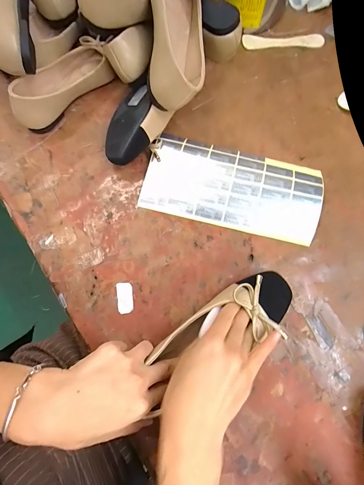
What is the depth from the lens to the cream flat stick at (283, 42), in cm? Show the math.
Edge pixels: (241, 42), (324, 41)
Physical size across the view ≈ 14.9 cm
Size in the image = sqrt((324 - 241)^2 + (42 - 41)^2) = 83 px
Focal length ≈ 260 px
Depth = focal length * physical size / size in the image = 260 * 14.9 / 83 = 46.7 cm
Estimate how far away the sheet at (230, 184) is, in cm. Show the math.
Edge pixels: (147, 168), (322, 209)
Physical size across the view ≈ 26.2 cm
Size in the image = sqrt((322 - 147)^2 + (209 - 168)^2) = 180 px
Depth = focal length * physical size / size in the image = 260 * 26.2 / 180 = 37.8 cm
